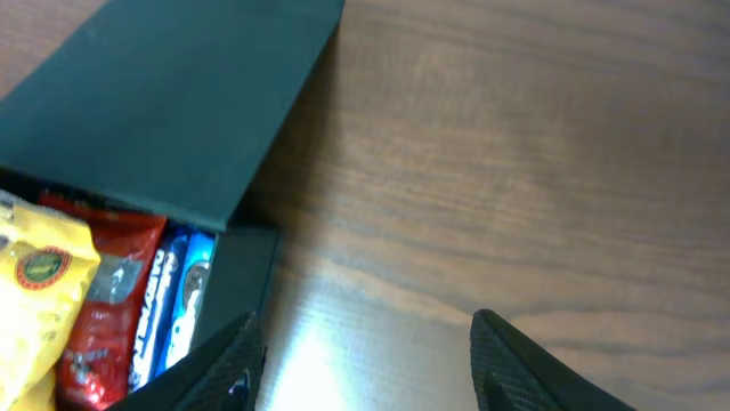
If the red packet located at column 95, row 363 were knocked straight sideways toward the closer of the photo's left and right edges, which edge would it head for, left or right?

Left

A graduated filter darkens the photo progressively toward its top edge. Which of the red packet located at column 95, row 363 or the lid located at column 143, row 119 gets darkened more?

The lid

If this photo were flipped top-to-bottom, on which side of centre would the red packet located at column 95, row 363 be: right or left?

Left

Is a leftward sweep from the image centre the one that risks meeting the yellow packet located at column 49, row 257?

Yes

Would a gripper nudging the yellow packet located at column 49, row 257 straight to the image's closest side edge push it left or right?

Left

